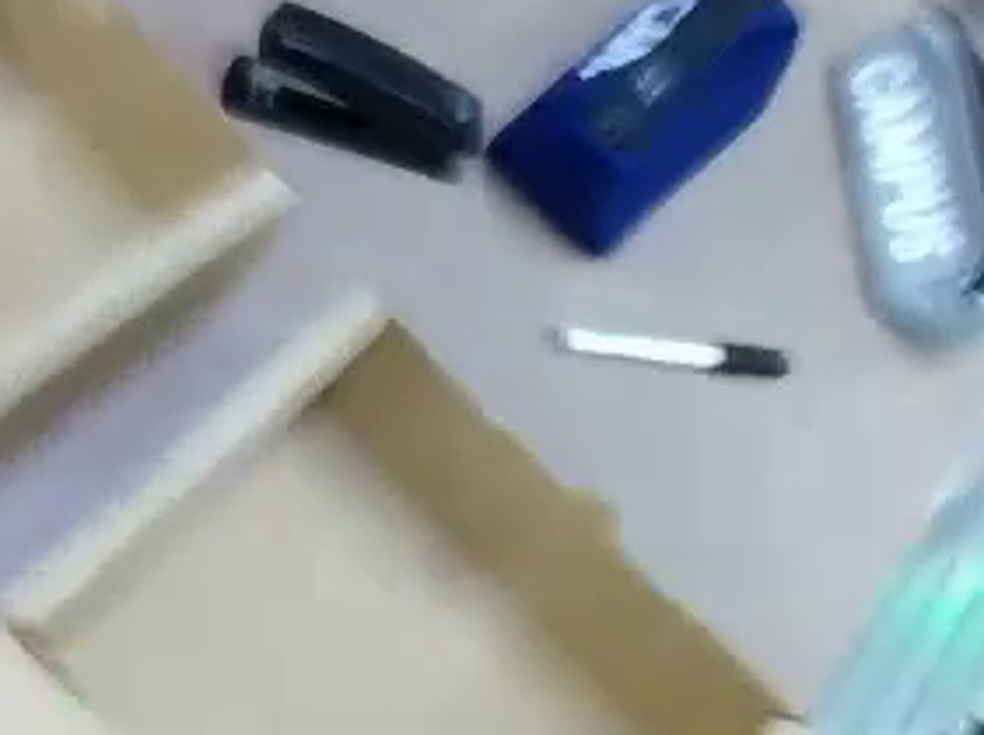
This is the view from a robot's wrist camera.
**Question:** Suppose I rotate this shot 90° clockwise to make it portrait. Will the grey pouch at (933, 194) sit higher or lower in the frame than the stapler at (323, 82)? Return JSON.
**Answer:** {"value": "lower"}

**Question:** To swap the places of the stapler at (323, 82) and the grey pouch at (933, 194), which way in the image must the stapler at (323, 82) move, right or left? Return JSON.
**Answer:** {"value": "right"}

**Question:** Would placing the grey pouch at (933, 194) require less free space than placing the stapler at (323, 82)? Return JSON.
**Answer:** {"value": "no"}

